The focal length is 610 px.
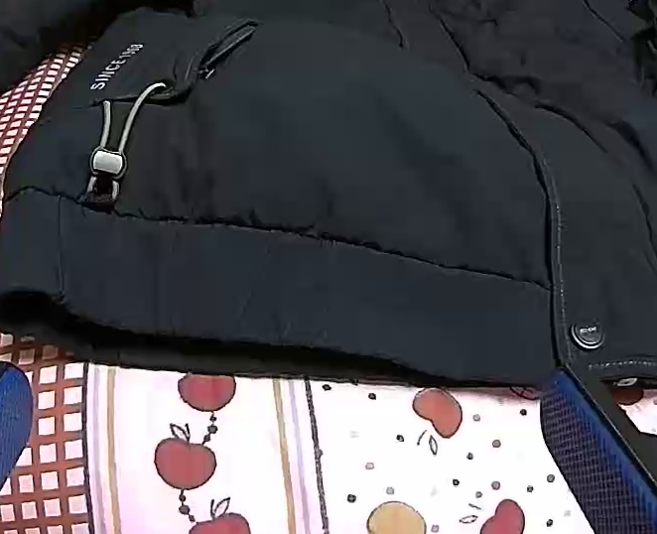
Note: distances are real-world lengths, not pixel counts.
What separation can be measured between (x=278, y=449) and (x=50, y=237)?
10.5cm

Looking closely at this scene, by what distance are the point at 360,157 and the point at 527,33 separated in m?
0.442

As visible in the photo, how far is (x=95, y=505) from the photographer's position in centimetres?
18.6

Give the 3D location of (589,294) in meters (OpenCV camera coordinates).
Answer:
(0.108, 0.013, 0.240)

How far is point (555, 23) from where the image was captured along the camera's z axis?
59.7 cm

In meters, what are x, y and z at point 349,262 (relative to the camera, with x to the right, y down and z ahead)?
(0.008, -0.001, 0.219)

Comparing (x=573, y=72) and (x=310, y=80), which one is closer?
(x=310, y=80)

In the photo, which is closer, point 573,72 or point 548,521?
point 548,521

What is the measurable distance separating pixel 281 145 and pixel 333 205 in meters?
0.031

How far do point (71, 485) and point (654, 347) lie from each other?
0.229m

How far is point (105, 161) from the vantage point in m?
0.205

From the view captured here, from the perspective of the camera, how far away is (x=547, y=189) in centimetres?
26.0

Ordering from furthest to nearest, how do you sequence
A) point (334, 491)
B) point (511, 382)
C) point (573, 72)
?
point (573, 72), point (511, 382), point (334, 491)

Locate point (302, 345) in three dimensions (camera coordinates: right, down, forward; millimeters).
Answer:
(-9, 27, 207)

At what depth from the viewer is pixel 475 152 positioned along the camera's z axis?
253 millimetres

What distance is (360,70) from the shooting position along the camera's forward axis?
0.258 m

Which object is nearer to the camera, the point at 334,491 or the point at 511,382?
the point at 334,491

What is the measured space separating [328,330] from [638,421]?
0.140m

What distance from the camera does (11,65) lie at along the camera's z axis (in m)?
0.347

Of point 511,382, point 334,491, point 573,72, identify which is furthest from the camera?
point 573,72

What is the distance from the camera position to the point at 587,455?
3.74 inches

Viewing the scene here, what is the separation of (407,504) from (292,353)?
0.068m

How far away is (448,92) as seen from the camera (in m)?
0.268
